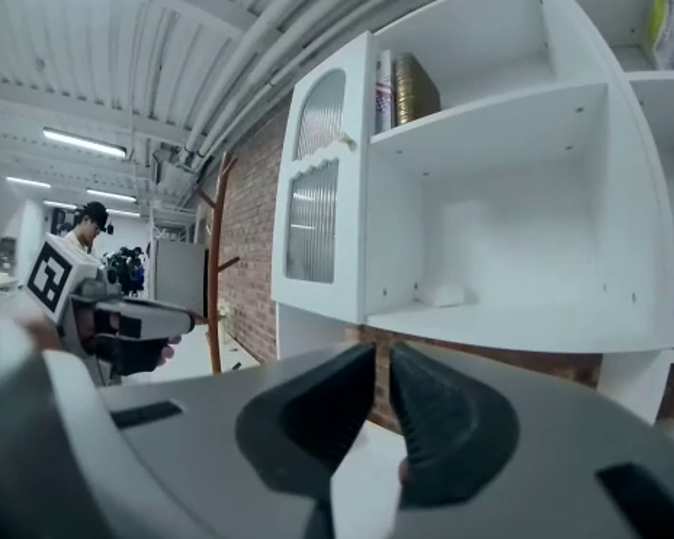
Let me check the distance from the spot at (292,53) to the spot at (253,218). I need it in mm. 1126
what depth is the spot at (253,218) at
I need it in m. 1.482
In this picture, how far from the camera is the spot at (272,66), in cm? 100.4
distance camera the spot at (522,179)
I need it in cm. 33.4
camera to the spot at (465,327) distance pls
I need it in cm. 26.5
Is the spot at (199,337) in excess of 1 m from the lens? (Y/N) Y
